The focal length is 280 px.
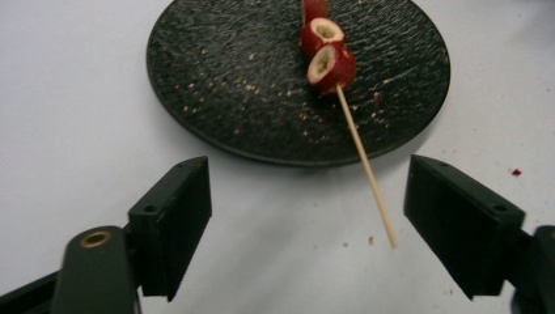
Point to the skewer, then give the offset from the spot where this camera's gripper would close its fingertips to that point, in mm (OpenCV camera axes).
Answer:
[368,170], offset (38, 1, 37)

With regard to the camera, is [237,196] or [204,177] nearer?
[204,177]

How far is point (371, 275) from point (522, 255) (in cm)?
8.7

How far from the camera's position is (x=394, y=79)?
0.194 m

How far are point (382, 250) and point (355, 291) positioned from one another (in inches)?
1.02

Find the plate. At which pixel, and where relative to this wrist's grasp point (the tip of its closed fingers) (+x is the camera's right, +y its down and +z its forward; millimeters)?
[229,79], offset (-42, -59, 80)

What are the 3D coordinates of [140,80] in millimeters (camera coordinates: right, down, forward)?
(-100, -56, 207)

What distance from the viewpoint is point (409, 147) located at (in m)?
0.182

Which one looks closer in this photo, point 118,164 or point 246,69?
point 118,164

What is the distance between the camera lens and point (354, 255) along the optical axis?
5.76 inches

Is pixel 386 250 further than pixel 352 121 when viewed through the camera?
No

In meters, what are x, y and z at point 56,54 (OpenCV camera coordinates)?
(-0.171, -0.080, 0.219)

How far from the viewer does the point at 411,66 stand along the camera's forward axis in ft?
0.646

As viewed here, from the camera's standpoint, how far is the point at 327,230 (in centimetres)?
15.3

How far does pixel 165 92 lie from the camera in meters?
0.170

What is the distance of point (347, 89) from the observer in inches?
7.57

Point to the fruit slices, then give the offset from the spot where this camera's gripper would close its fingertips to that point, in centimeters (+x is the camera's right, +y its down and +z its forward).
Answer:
(330, 67), offset (2.2, -6.1, 5.8)

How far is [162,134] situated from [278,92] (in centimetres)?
8.0

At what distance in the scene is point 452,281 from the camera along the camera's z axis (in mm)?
141

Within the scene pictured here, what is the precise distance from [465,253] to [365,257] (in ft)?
0.256
